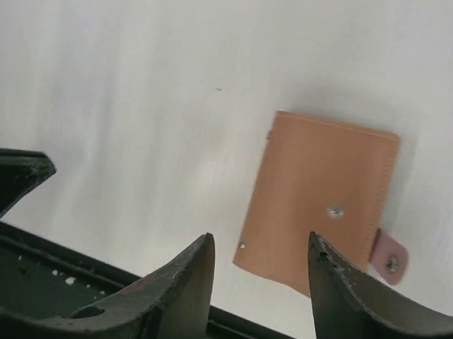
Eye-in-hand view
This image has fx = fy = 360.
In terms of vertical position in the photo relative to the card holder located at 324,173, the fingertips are further down.
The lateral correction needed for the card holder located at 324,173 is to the right.
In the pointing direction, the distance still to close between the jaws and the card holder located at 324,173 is 6.8 centimetres.
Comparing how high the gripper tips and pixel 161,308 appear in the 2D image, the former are higher.
